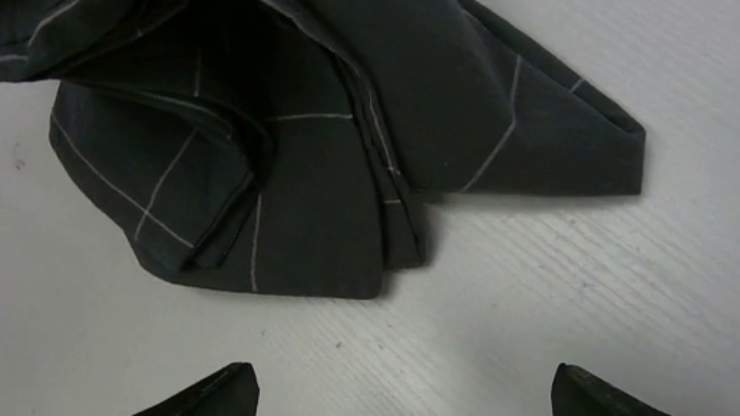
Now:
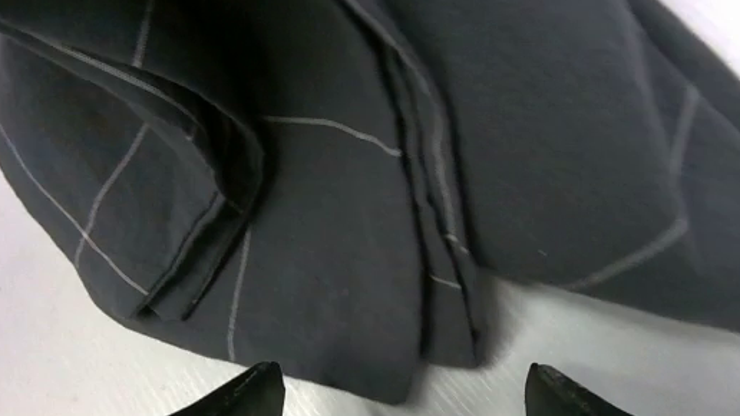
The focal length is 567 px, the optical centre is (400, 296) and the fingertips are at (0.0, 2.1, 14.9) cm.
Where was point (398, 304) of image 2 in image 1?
[364, 226]
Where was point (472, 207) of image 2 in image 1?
[398, 142]
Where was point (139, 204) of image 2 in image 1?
[188, 186]
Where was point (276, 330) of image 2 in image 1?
[284, 262]
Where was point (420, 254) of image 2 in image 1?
[373, 184]
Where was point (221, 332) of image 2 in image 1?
[246, 270]
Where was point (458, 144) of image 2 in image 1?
[382, 102]
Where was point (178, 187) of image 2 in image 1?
[217, 171]
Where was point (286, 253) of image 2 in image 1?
[282, 206]
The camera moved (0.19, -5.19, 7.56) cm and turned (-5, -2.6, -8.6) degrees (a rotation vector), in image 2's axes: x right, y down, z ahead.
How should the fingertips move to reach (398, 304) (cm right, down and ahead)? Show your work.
In image 1: (364, 226)
Lens distortion: small
Corrected for the turn = (364, 226) rotated by (5, 2.6, 8.6) degrees = (404, 173)
Shift in y = 173 - 304 = -131 px
Pixels from centre = 173 - 296 = -123 px
Depth = (focal length · move down - pixels from centre · move ahead) / shift = (567 · (-5.19) - (-123) · 7.56) / (-131) = (-2942.73 - (-929.88)) / (-131) = -2012.85 / (-131) = 15.4 cm
Right of the camera = (x - centre x) · depth / focal length = (398 - 400) · 15.4 / 567 = -0.1 cm
Down from the camera = (y - centre y) · depth / focal length = (304 - 296) · 15.4 / 567 = 0.2 cm
From the fingertips = (right, down, depth) - fingertips = (-0.1, 0.2, 15.4) - (0.0, 2.1, 14.9) = (-0.1, -1.9, 0.5) cm
Between the fingers? no
